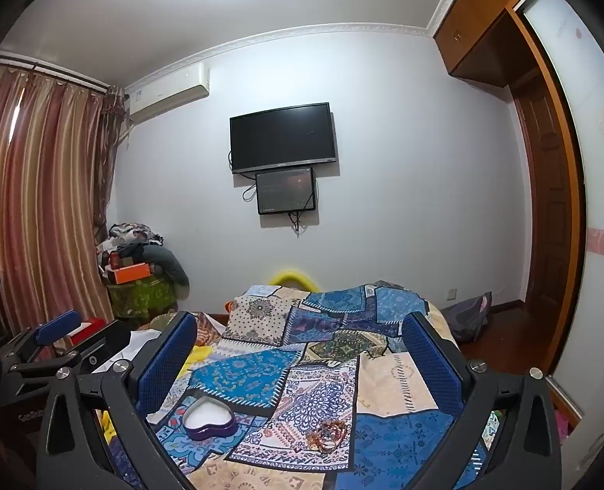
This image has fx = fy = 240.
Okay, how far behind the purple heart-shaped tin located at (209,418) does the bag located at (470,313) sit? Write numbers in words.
One hundred centimetres.

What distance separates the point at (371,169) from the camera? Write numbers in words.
One hundred fifty-seven centimetres.

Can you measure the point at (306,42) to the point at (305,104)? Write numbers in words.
Sixty-seven centimetres.

